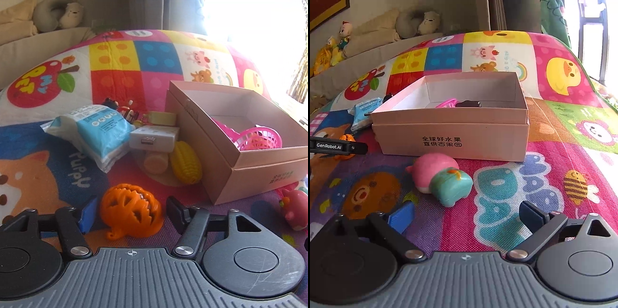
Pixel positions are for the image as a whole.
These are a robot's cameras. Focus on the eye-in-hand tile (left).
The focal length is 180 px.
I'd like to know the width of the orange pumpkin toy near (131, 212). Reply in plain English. It's about 0.049 m across.
